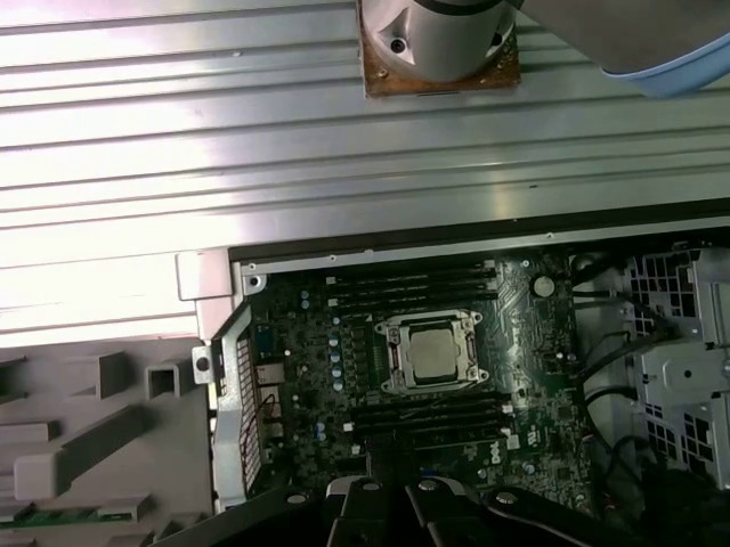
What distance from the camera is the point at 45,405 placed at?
0.434 metres

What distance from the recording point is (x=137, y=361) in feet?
1.437

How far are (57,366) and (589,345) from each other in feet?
1.713

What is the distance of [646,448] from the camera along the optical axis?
440 millimetres

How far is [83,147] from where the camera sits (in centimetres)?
45.0

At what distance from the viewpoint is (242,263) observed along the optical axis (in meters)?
0.279

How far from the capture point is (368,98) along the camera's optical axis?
18.09 inches

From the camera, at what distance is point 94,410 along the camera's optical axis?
1.425 ft

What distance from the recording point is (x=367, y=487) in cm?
11.2

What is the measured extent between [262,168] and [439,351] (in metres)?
0.251

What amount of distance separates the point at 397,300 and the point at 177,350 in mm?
219

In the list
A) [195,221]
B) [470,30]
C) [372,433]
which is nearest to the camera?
[470,30]

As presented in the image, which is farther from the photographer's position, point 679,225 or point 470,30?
point 470,30

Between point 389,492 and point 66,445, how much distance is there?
1.017 feet

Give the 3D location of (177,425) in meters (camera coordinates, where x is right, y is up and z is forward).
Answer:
(-0.180, -0.143, 0.437)

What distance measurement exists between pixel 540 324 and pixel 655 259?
0.381 ft

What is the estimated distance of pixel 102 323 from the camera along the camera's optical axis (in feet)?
1.457

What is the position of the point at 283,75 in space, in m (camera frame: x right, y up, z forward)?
(-0.080, 0.206, 0.458)

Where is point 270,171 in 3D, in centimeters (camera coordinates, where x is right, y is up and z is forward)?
(-9.2, 10.7, 45.5)

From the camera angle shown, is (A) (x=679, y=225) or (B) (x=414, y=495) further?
(A) (x=679, y=225)

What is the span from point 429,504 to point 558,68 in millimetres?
488

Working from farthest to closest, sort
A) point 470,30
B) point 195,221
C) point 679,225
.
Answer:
point 195,221, point 470,30, point 679,225

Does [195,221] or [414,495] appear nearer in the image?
[414,495]
